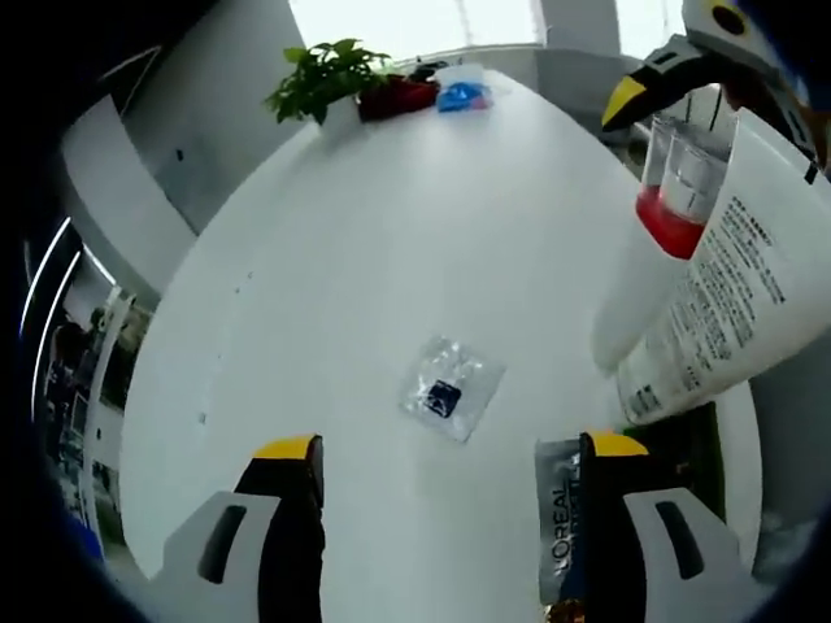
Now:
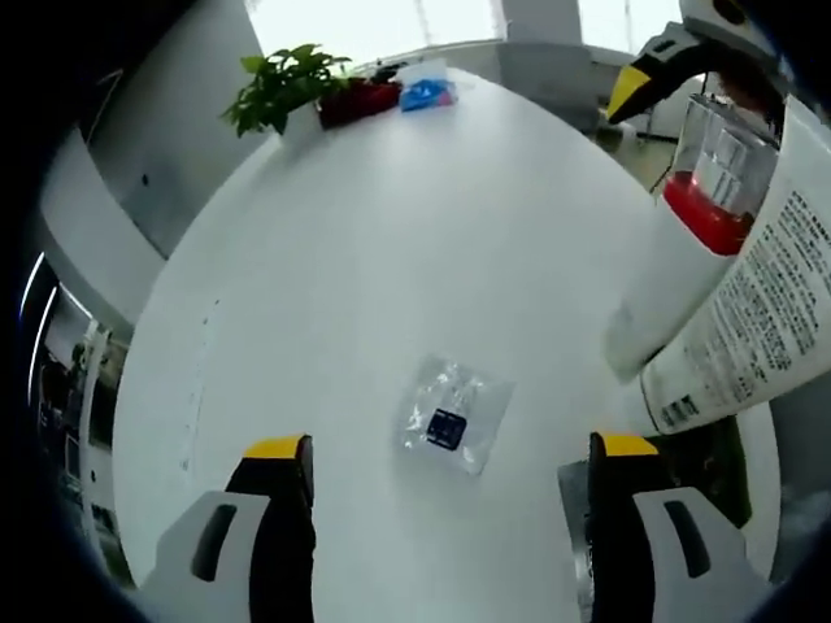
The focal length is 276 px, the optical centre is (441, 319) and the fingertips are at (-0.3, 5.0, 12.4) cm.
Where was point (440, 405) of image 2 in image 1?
[440, 377]
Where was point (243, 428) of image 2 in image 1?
[258, 400]
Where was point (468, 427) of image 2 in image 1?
[461, 399]
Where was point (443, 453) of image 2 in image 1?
[437, 419]
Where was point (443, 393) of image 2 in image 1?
[444, 368]
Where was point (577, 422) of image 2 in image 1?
[559, 407]
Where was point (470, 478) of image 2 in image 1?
[458, 443]
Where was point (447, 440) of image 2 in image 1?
[442, 408]
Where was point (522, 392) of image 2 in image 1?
[513, 376]
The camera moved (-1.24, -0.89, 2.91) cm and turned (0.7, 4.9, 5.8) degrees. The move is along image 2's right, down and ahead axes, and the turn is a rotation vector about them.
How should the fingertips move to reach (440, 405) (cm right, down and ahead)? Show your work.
In image 1: (440, 377)
Lens distortion: too large to triangulate
Depth by eye ≈ 17.2 cm
Right of the camera = (x - centre x) * depth / focal length = (440 - 441) * 17.2 / 276 = -0.1 cm
Down from the camera = (y - centre y) * depth / focal length = (405 - 319) * 17.2 / 276 = 5.4 cm
From the fingertips = (right, down, depth) - fingertips = (-0.1, 5.4, 17.2) - (-0.3, 5.0, 12.4) = (0.2, 0.4, 4.8) cm
Is that point where the fingertips would close? no
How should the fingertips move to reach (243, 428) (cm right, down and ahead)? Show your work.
In image 1: (258, 400)
Lens distortion: too large to triangulate
Depth by eye ≈ 18.7 cm
Right of the camera ≈ -18.0 cm
Down from the camera ≈ 9.9 cm
From the fingertips = (right, down, depth) - fingertips = (-18.0, 9.9, 18.7) - (-0.3, 5.0, 12.4) = (-17.7, 4.9, 6.3) cm
Is that point where the fingertips would close? no
